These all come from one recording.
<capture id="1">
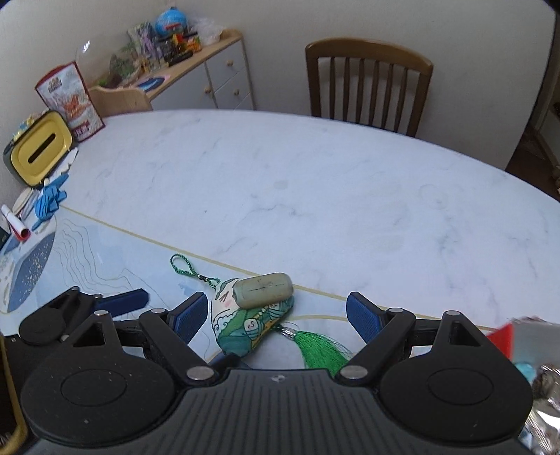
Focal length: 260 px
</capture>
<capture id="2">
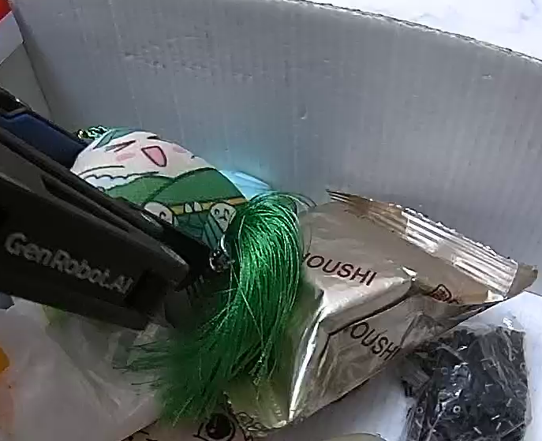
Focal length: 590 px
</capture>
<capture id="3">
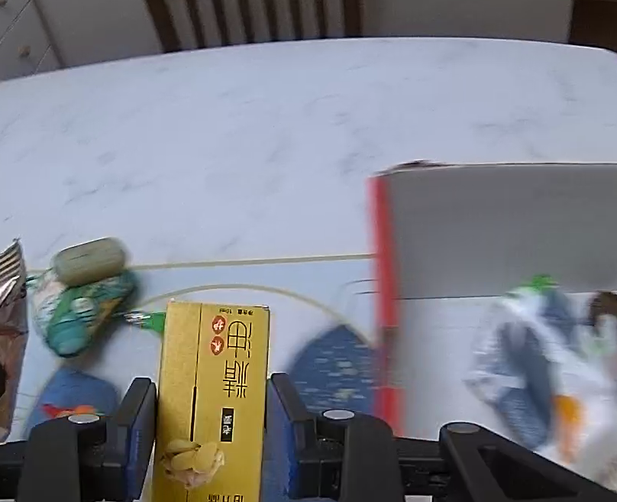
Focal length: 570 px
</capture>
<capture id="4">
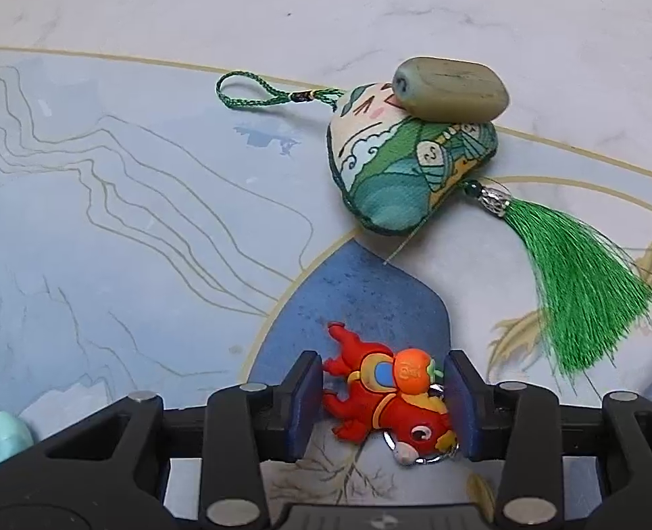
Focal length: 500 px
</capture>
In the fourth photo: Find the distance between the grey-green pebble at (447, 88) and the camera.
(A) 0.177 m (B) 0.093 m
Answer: A
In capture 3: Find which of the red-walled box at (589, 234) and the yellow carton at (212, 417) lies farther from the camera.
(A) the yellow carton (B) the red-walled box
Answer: B
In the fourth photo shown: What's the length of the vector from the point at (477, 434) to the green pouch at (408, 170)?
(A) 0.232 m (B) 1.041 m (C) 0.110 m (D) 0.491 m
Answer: C
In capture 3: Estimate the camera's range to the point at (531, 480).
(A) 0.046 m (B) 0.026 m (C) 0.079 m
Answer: C
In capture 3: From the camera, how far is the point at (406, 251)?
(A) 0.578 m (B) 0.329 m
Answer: B
